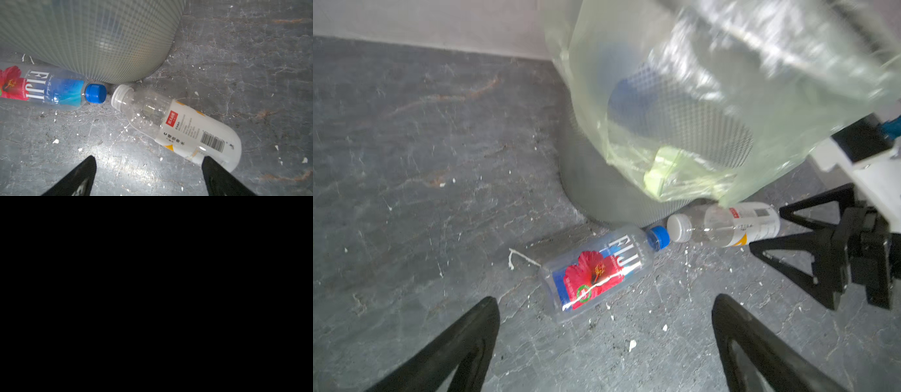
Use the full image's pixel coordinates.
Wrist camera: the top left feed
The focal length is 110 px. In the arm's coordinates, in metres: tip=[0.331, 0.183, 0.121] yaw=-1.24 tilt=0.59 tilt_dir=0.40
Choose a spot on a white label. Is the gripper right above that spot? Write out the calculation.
White label: pixel (184, 130)
Going straight down, the gripper lands at: (153, 141)
Gap right in the image ≈ 0.040 m
Gap up in the image ≈ 0.018 m
Image right, in the arm's axes = (cos(yaw), sin(yaw)) = (cos(-1.24), sin(-1.24)) = (0.325, -0.946)
Image up, in the arm's axes = (-sin(yaw), cos(yaw)) = (0.946, 0.325)
Move = gap right · image right + gap up · image up = 0.040 · (0.325, -0.946) + 0.018 · (0.946, 0.325) = (0.030, -0.032) m
New position = tip + move = (0.331, 0.183) + (0.030, -0.032) = (0.361, 0.151) m
Length of the move = √(0.030² + (-0.032)²) = 0.044 m
Lined up (within 0.02 m)? 0.044 ≥ 0.02, so no
